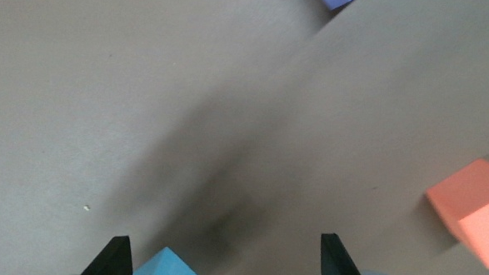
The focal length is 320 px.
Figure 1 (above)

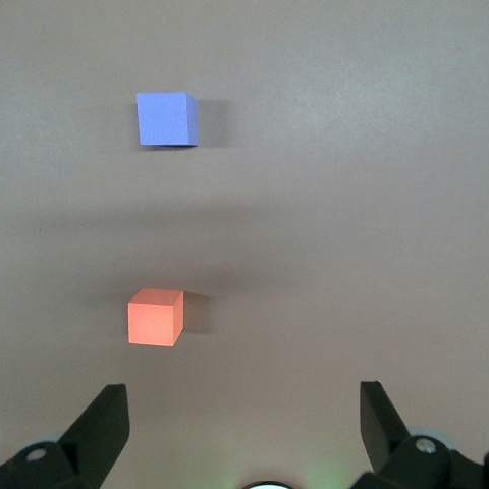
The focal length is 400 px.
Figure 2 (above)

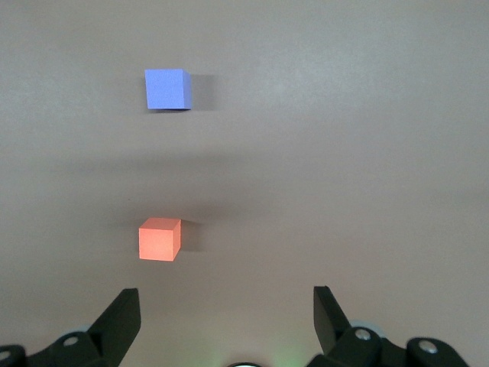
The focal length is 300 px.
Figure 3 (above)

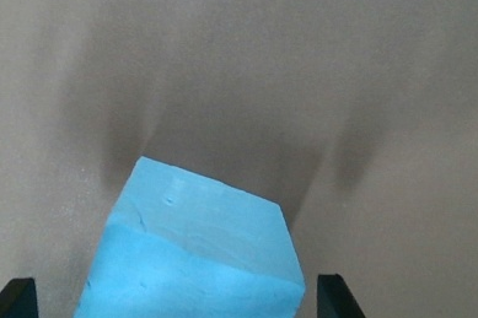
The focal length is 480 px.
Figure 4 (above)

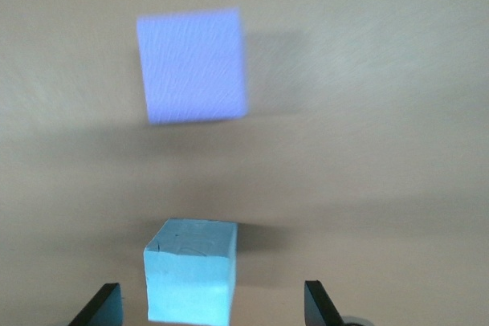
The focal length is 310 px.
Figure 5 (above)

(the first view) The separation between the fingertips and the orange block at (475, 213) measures 24 cm.
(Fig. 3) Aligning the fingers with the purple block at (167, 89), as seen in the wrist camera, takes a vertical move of 17 cm up.
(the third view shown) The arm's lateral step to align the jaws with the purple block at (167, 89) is 11 cm to the left.
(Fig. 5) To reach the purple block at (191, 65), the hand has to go left.
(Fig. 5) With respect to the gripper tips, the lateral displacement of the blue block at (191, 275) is 2 cm to the left.
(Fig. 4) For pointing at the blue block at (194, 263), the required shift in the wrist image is up.
